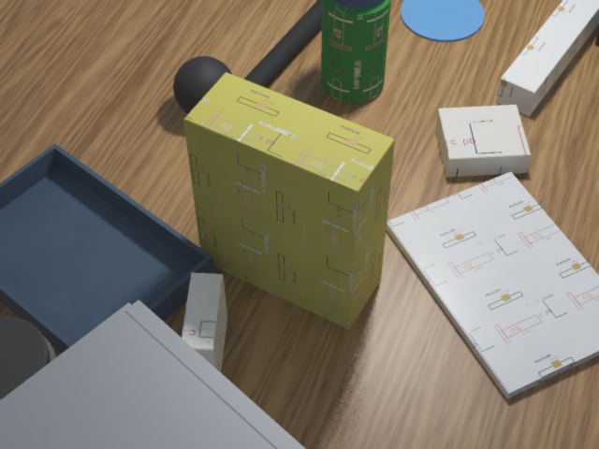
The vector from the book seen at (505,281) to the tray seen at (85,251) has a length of 40.5 centimeters.
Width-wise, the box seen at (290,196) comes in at 18.7 centimeters.
